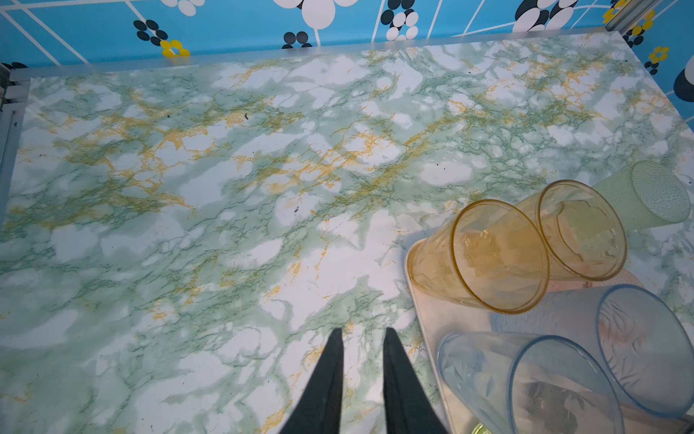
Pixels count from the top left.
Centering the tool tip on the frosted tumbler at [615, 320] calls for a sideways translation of nine inches right.
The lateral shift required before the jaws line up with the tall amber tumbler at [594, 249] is nine inches right.
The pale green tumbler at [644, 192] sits fifteen inches from the gripper's fingertips.
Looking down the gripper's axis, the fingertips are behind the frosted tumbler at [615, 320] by four inches.
